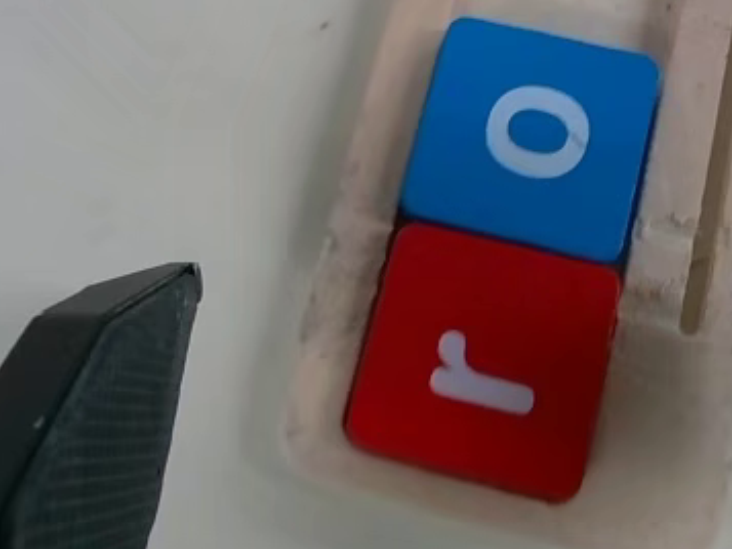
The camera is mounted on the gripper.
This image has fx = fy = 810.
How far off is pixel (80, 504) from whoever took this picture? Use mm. Relative to the camera, pixel (80, 504) sits at a depth of 70 millimeters.
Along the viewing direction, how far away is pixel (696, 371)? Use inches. Seen from the camera, pixel (696, 371) lies at a depth of 4.4 inches.
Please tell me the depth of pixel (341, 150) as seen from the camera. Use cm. Relative to the camera, pixel (341, 150) sits at a depth of 13.7 centimeters.
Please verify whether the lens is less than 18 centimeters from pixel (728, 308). yes
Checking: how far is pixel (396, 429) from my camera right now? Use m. In camera coordinates, pixel (396, 429) has a depth of 0.109 meters.
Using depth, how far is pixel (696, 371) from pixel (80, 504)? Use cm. Measured point to point, pixel (696, 371) and pixel (80, 504) are 8.2 centimeters apart.
